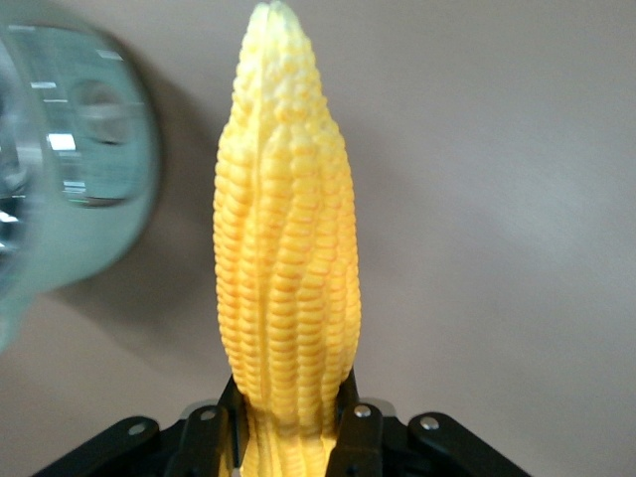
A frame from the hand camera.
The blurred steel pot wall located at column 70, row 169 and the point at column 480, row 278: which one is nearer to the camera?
Comparing the blurred steel pot wall located at column 70, row 169 with the point at column 480, row 278, the nearer to the camera is the blurred steel pot wall located at column 70, row 169.
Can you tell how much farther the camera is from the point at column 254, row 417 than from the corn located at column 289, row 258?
The extra depth of the point at column 254, row 417 over the corn located at column 289, row 258 is 2.4 cm.
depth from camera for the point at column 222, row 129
From where the picture was taken, the point at column 222, row 129 is about 32.3 cm away.
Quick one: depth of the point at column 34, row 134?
From the viewpoint of this photo, the point at column 34, row 134 is 21.9 cm away.
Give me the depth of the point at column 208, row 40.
Judging by eye, the point at column 208, row 40 is 30.9 cm from the camera.
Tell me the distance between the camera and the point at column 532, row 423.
Judging by eye, the point at column 532, row 423 is 32.9 cm from the camera.
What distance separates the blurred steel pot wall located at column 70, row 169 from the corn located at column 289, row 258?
Straight-line distance, the blurred steel pot wall located at column 70, row 169 to the corn located at column 289, row 258: 20.6 cm.
